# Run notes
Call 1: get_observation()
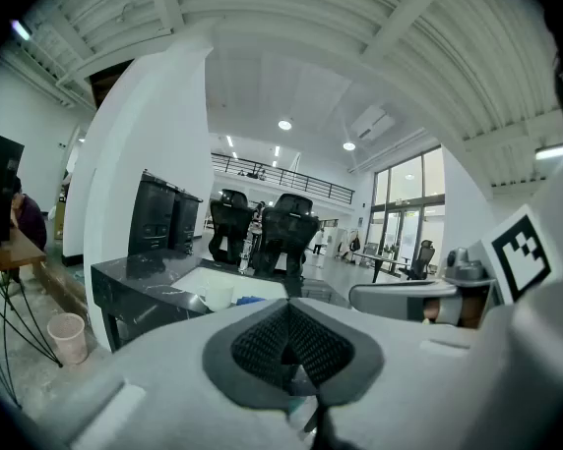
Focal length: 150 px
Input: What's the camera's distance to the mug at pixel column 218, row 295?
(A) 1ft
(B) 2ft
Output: (A)
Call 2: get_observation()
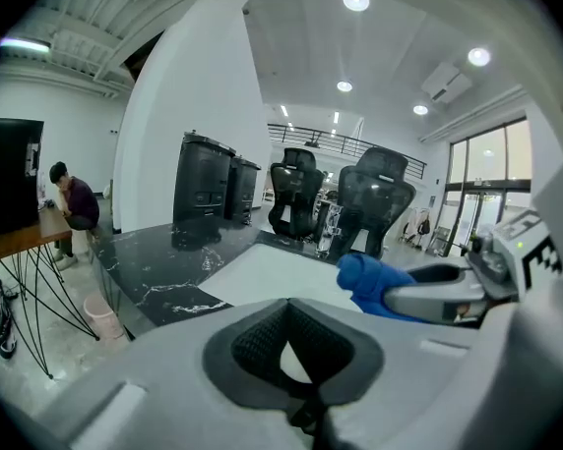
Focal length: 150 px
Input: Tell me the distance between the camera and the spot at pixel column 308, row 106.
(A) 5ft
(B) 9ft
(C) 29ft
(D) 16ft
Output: (D)
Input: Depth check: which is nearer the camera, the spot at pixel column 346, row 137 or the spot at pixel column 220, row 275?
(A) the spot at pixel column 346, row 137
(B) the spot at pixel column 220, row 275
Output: (B)
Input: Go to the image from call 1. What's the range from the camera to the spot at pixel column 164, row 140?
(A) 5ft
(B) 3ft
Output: (A)
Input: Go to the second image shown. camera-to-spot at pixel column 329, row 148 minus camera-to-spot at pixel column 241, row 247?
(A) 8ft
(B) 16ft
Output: (B)
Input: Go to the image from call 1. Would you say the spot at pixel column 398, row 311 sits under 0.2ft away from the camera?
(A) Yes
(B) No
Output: (B)
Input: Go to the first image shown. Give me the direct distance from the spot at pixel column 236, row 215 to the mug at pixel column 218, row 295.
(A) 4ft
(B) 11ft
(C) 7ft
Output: (A)
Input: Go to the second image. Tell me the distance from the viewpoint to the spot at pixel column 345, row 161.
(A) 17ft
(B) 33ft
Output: (A)
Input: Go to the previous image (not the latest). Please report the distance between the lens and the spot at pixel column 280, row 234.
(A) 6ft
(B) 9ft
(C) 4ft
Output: (C)
